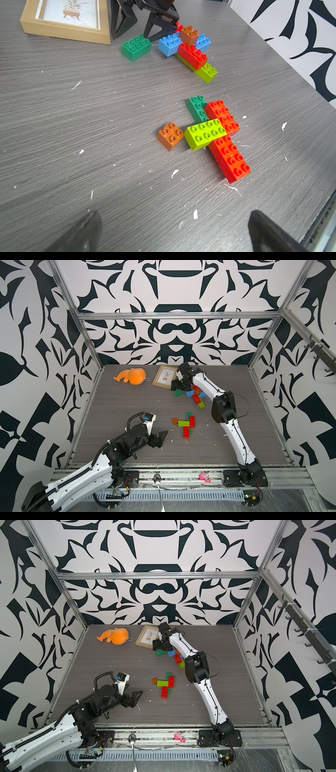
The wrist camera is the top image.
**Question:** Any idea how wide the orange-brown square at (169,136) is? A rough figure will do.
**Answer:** 4cm

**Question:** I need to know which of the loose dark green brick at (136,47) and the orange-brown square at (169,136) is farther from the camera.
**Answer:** the loose dark green brick

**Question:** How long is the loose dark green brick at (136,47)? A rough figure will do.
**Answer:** 7cm

